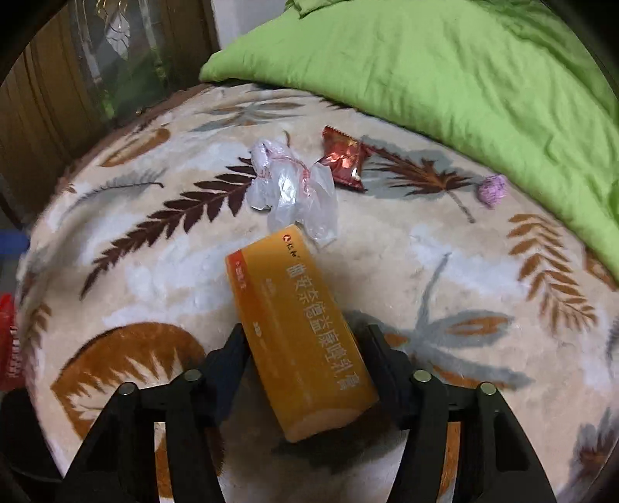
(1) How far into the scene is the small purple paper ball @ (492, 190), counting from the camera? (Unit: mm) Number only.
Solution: 162
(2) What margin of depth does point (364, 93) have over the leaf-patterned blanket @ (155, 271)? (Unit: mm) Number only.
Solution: 110
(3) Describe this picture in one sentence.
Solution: Two black gripper fingers are on either side of a box lying on a leaf-patterned cloth, with a few small bits of wrapping and some bright bedding beyond it.
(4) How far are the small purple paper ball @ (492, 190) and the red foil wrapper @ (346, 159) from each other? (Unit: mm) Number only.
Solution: 143
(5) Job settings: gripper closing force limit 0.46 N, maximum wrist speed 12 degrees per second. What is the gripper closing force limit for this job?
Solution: 0.46 N
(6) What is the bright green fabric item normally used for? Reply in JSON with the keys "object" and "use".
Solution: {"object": "green bedding", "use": "covering a bed and keeping a person warm"}
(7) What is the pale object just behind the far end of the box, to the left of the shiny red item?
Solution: A crumpled clear plastic bag
